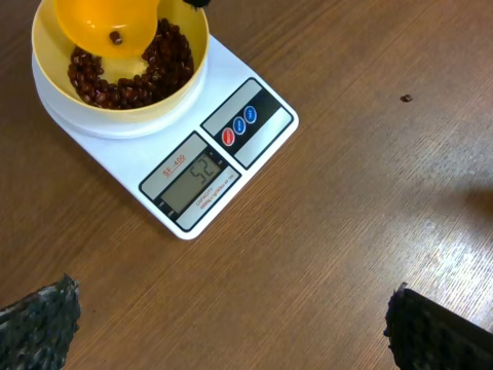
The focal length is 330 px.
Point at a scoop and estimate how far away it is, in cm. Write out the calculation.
Location: (90, 19)
Opposite edges: (62, 28), (156, 28)
Span in pixels = 156 − 62 = 94 px
Actual span ≈ 6.4 cm
Depth = focal length × actual span / span in pixels = 330 × 6.4 / 94 = 22.5 cm
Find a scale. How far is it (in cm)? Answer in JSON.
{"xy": [184, 158], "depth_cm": 27.9}
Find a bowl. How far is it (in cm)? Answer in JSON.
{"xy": [51, 44], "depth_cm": 23.9}
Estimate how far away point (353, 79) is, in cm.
33.8
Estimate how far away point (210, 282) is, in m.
0.278
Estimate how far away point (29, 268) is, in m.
0.267
